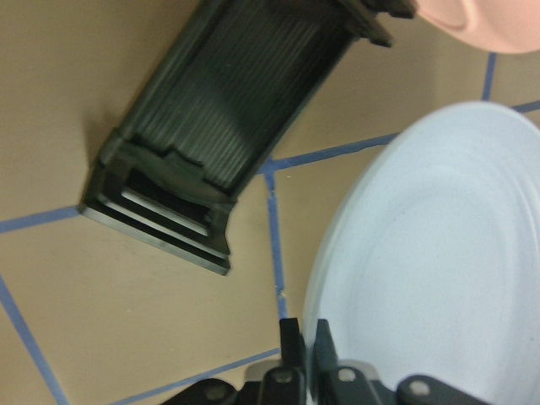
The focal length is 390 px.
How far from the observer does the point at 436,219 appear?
0.206 m

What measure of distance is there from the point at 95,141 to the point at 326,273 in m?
0.233

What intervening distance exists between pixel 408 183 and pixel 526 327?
129 millimetres

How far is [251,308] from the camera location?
0.441 meters

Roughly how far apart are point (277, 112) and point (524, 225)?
191mm

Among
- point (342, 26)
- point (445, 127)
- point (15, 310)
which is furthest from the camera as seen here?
point (15, 310)

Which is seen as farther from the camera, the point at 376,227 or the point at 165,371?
the point at 165,371

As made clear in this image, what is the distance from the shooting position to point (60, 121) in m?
0.297

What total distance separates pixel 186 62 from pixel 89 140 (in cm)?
10.1

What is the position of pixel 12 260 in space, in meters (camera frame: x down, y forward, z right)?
(0.048, 0.331, -0.221)

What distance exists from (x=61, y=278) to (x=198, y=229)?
15.5 cm

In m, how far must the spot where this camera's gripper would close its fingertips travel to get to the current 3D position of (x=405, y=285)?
0.071

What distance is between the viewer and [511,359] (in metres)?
0.231

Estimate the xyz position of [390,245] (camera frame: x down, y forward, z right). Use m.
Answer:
(0.021, 0.196, 0.059)

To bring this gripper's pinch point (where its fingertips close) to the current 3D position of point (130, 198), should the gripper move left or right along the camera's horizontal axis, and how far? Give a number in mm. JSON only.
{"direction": "left", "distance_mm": 111}

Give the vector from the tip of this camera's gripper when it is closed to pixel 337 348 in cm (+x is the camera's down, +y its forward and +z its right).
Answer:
(1.0, 2.3, 1.8)

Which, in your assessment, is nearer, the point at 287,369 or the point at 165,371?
the point at 287,369

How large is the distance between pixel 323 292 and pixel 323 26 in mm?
218

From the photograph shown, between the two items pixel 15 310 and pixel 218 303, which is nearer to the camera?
pixel 15 310

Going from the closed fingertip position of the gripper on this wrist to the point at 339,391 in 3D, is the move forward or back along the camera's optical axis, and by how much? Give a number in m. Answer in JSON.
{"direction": "back", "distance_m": 0.054}

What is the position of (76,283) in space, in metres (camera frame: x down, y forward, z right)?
(0.074, 0.362, -0.181)

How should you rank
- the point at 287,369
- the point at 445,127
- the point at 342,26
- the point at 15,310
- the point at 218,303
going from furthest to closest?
the point at 218,303 → the point at 15,310 → the point at 342,26 → the point at 445,127 → the point at 287,369

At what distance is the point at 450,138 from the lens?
0.190 metres

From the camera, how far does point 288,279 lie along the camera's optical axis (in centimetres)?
44.0

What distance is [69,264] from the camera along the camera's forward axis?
1.153ft

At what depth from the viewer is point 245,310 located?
1.445 feet

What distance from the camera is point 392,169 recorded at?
0.179 meters
